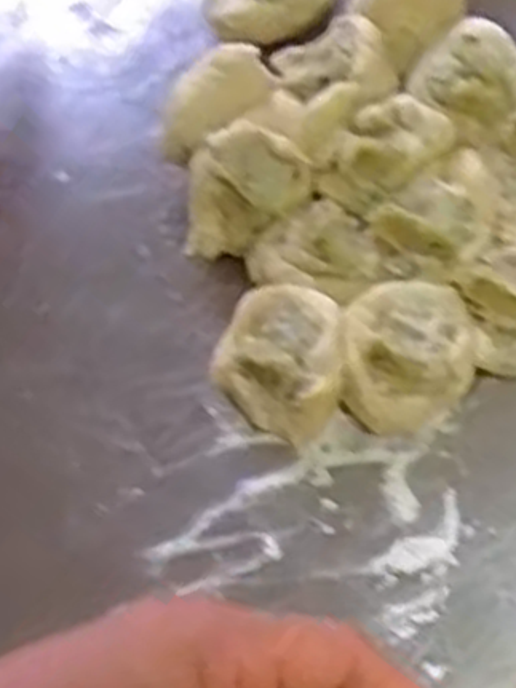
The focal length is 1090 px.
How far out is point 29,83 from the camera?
45.5cm

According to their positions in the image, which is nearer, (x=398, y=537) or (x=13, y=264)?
(x=398, y=537)

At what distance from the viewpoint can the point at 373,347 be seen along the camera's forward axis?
1.236ft

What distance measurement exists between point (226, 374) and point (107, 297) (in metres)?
0.059

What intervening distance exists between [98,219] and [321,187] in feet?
0.286

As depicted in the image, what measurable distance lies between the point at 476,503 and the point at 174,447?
11.1 cm

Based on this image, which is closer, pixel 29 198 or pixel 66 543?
pixel 66 543

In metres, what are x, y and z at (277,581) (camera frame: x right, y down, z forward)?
(0.006, 0.083, 0.378)

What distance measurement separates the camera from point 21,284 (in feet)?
1.413

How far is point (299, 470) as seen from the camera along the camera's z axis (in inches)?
15.49

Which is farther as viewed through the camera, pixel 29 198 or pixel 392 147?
pixel 29 198

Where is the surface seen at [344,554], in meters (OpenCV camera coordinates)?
(0.030, 0.074, 0.378)

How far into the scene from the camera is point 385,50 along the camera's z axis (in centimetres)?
40.8

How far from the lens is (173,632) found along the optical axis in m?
0.277

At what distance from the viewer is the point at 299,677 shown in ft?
0.957

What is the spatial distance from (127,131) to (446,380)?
0.519 ft

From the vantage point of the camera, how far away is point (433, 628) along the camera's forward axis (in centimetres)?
36.8

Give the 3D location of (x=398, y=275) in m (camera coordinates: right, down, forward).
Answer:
(0.050, -0.024, 0.392)

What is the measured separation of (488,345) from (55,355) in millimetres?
161

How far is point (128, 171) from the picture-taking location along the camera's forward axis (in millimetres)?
434

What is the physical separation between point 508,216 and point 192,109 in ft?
0.385
